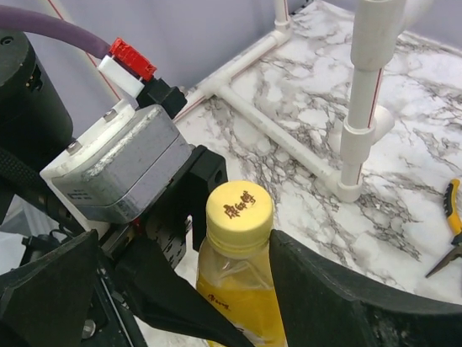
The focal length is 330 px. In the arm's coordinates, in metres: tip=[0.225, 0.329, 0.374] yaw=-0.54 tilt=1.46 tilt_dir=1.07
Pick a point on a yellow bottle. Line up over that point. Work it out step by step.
Yellow bottle: pixel (245, 328)
Where the gripper would land: (182, 238)
Error right in the picture ≈ 0.011 m
Error up in the picture ≈ -0.025 m
Picture right, in the arm's axes = (cos(yaw), sin(yaw)) = (cos(-0.54), sin(-0.54)) = (0.858, -0.514)
Picture up, in the arm's axes = (-sin(yaw), cos(yaw)) = (0.514, 0.858)
Move = error right × picture right + error up × picture up = 0.011 × (0.858, -0.514) + (-0.025) × (0.514, 0.858) = (-0.003, -0.027) m
Target = tip + move = (0.225, 0.329) + (-0.003, -0.027) = (0.222, 0.302) m
Length of the move = √((-0.003)² + (-0.027)²) = 0.027 m
Lined up before the move (within 0.02 m)? 0.027 ≥ 0.02, so no
